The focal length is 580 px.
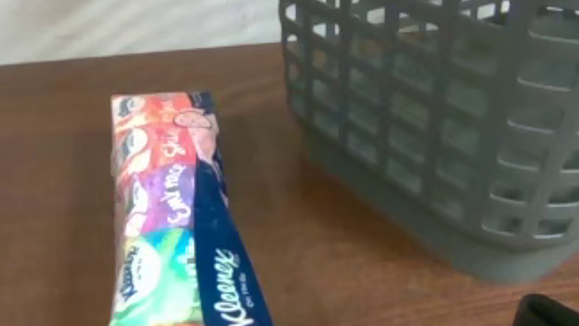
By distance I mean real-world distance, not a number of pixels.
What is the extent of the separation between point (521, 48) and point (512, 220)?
104 mm

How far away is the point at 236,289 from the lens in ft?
0.85

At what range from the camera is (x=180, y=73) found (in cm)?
57.1

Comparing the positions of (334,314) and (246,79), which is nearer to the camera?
(334,314)

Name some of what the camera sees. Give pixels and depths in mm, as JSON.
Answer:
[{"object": "long Kleenex tissue pack", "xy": [189, 277], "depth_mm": 263}]

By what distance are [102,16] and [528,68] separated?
0.45m

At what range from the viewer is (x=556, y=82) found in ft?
0.85

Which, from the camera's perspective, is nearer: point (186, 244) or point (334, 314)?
point (186, 244)

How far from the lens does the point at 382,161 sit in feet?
1.20

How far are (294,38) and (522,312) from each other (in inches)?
12.63

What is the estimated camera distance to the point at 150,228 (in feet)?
0.94

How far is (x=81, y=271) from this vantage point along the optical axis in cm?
34.2

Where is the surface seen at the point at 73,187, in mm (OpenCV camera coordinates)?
(-157, 18, 409)

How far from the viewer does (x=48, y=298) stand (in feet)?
1.06

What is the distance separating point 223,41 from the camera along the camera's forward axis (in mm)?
627

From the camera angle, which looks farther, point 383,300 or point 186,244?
point 383,300

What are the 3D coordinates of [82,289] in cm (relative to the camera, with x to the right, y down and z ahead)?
(-12.1, 7.4, 33.2)

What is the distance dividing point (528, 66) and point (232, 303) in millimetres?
162
